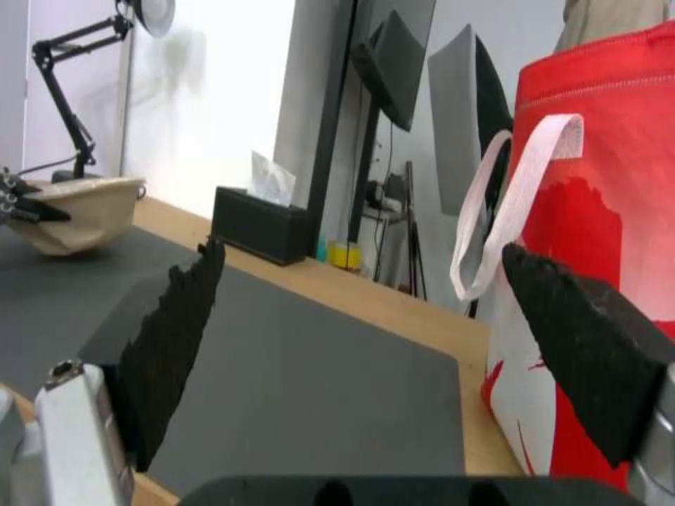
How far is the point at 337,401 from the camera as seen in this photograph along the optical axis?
15.02 inches

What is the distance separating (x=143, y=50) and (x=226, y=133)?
1.176 feet

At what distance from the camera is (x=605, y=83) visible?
21.0 centimetres

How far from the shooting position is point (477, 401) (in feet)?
1.457

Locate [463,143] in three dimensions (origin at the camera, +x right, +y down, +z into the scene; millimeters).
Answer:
(622, -421, 1705)

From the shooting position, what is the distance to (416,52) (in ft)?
4.589

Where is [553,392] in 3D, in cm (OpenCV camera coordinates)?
(15.7, 7.5, 24.9)

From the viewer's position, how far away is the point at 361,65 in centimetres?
88.8

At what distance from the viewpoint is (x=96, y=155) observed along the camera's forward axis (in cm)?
106.6

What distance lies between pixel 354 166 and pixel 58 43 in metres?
0.968

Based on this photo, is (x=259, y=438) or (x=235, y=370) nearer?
(x=259, y=438)

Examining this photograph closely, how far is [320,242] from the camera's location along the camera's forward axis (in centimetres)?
113.4

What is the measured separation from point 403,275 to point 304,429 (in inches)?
113.61

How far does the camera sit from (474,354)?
0.595 metres

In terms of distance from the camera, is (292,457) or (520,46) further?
(520,46)

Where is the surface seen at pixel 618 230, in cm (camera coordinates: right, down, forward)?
(16.9, -1.1, 20.6)

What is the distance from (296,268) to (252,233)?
4.50 inches

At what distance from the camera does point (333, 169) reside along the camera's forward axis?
1163 mm

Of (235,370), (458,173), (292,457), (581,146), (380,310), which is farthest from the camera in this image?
(458,173)

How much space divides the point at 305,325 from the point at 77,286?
31.3cm

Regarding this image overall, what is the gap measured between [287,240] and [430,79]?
1503mm

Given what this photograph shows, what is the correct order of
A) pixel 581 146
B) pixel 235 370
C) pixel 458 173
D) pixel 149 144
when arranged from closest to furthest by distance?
1. pixel 581 146
2. pixel 235 370
3. pixel 149 144
4. pixel 458 173

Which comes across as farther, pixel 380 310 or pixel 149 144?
pixel 149 144
